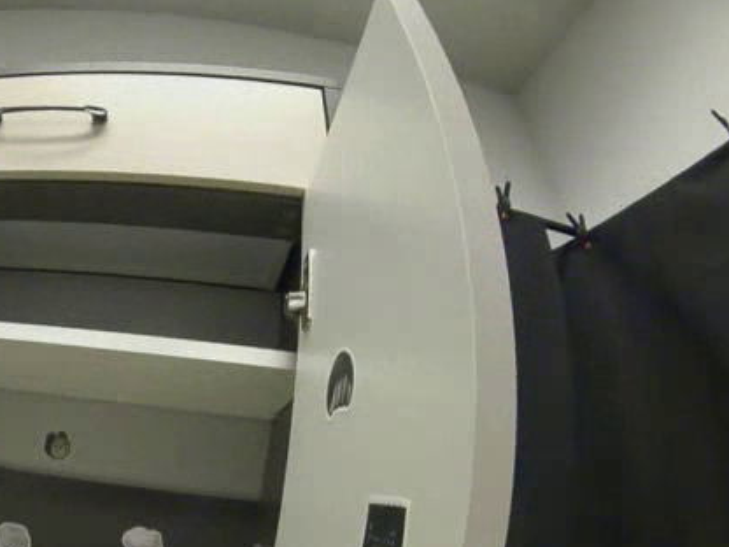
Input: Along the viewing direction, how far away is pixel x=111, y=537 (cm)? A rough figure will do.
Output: About 24 centimeters
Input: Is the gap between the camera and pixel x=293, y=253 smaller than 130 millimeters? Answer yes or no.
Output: No
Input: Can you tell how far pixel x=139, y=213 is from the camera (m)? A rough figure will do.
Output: About 0.24 meters
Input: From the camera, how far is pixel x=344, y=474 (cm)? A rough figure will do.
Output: About 13 centimeters
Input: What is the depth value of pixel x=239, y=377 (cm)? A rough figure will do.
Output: About 22 centimeters
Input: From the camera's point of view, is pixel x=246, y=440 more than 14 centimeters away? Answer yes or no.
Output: Yes
